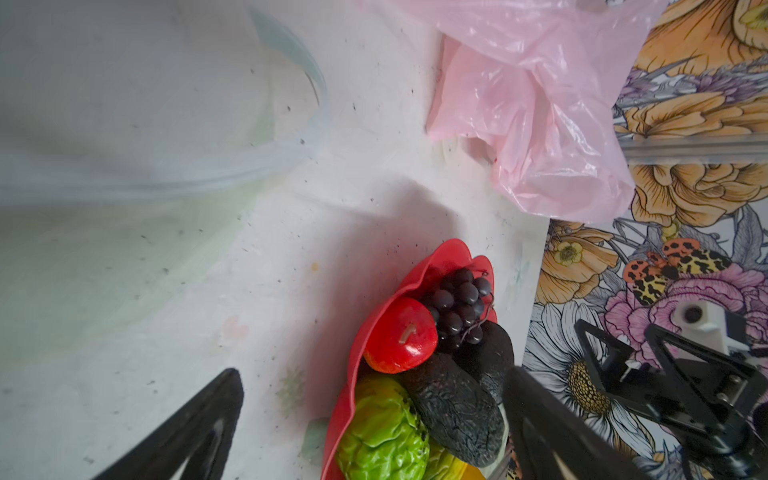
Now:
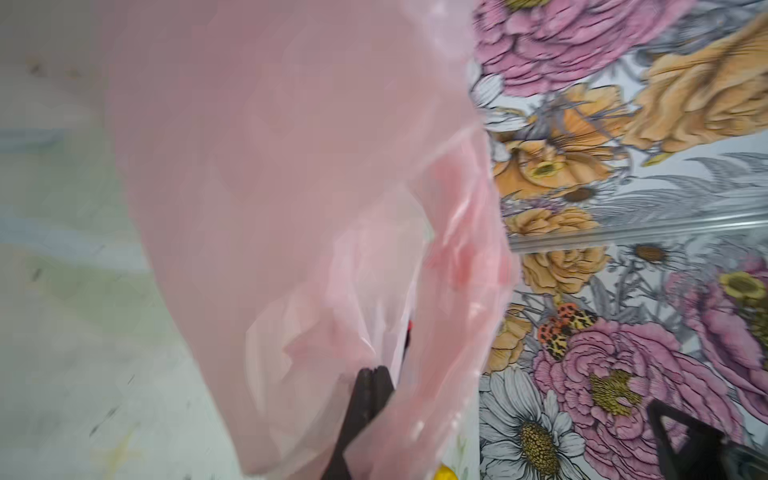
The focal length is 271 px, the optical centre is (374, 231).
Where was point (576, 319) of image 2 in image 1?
[692, 261]
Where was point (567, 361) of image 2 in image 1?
[659, 309]
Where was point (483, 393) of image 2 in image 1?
[532, 322]
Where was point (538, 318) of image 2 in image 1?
[630, 252]
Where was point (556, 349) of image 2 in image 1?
[646, 293]
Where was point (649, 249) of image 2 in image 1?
out of view
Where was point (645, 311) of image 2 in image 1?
out of view
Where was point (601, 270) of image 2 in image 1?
[763, 199]
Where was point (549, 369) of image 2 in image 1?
[629, 313]
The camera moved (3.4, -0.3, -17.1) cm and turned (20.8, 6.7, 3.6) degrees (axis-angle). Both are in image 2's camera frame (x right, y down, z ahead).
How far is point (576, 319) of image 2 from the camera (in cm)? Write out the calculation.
Match in image 1: (692, 261)
Lens distortion: small
Without the rotation = (692, 261) rotated by (-20.8, -6.7, -3.6) degrees = (654, 339)
Disparity in x = 654 - 576 = 78 px
Pixels from centre = 654 - 374 = 280 px
Depth = (focal length * move right - pixels from centre * move ahead) / disparity = (271 * 3.4 - 280 * (-17.1)) / 78 = (921.4 - (-4788)) / 78 = 5709.4 / 78 = 73.2 cm
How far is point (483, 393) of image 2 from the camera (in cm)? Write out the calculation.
Match in image 1: (532, 322)
Lens distortion: small, but non-square pixels can throw off triangulation
Depth by eye ~ 81.7 cm
